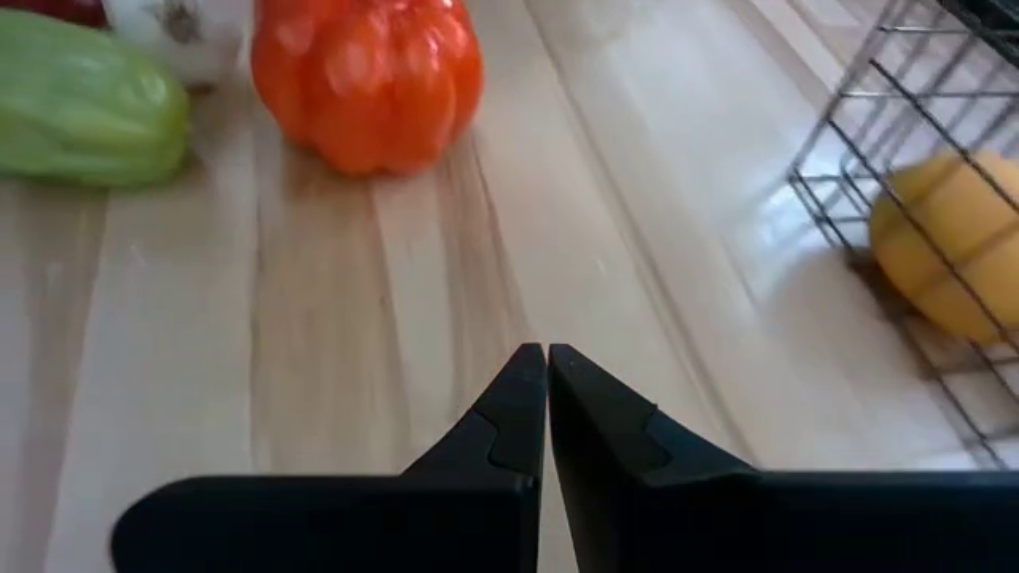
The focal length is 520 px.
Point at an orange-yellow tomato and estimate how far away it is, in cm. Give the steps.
Pixel: (366, 64)
Opposite edges: (257, 86), (481, 86)
Apparent span = 481 − 257 = 224 px
Actual span ≈ 7.6 cm
Depth = focal length × actual span ÷ apparent span = 520 × 7.6 ÷ 224 = 17.6 cm
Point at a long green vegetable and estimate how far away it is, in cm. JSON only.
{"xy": [93, 104], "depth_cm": 14.7}
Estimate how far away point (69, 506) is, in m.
0.124
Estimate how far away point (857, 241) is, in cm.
22.9
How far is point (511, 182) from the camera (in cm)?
21.1
